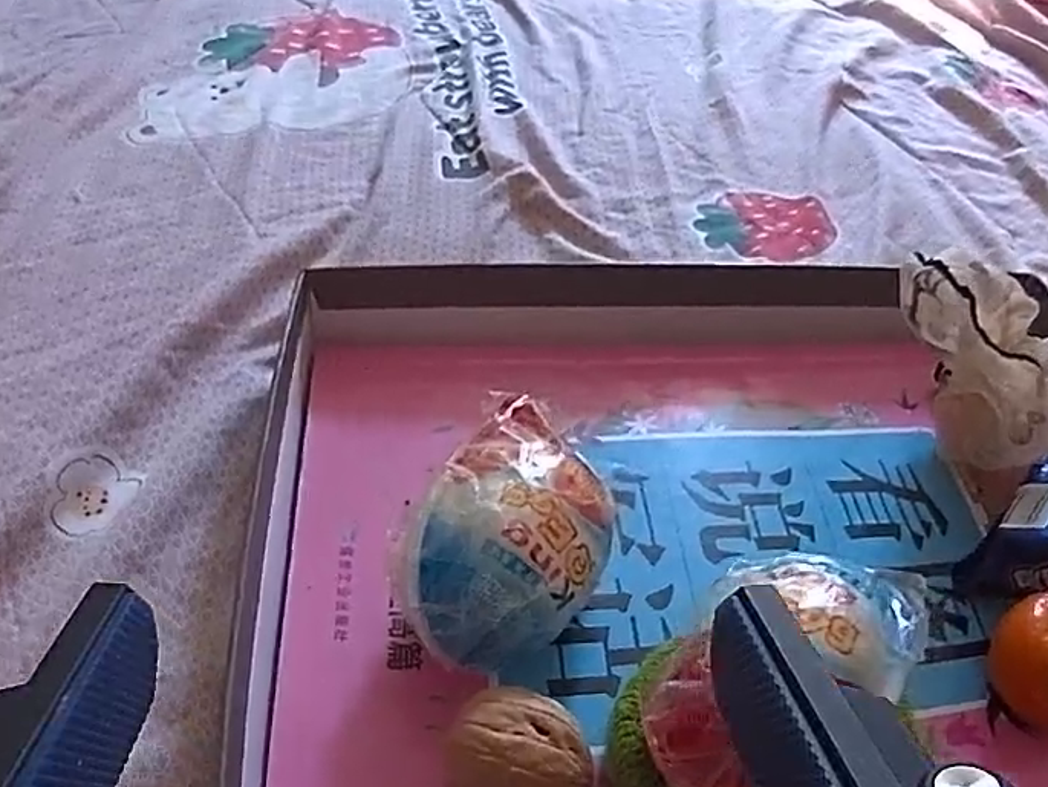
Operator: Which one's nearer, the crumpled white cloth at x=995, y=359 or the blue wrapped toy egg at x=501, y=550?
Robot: The blue wrapped toy egg, it seems.
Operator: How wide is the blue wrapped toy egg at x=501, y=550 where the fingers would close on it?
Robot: Close to 4.6 cm.
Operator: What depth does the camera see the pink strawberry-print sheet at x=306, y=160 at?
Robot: It's roughly 43.9 cm from the lens.
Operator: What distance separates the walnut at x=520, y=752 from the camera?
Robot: Close to 19.5 cm.
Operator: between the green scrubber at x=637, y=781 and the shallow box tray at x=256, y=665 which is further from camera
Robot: I think the shallow box tray.
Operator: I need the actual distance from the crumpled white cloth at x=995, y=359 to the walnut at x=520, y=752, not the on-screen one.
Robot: Around 18.4 cm.
